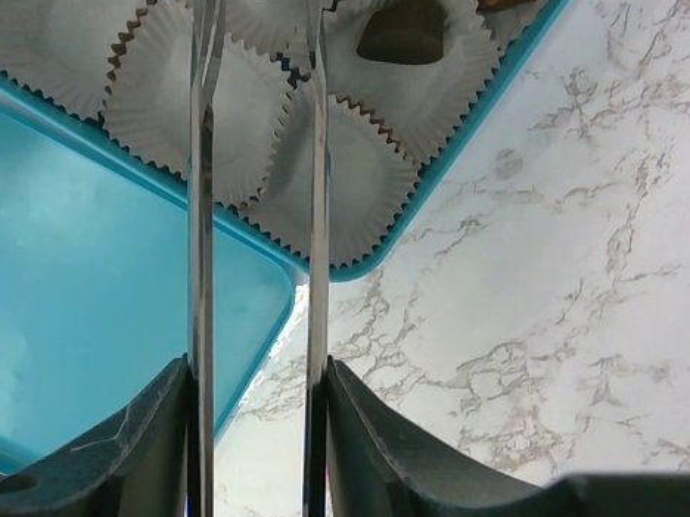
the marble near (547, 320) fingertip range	18.9 centimeters
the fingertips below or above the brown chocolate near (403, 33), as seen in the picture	below
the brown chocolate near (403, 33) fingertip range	14.9 centimeters
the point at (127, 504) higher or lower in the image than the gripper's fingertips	lower
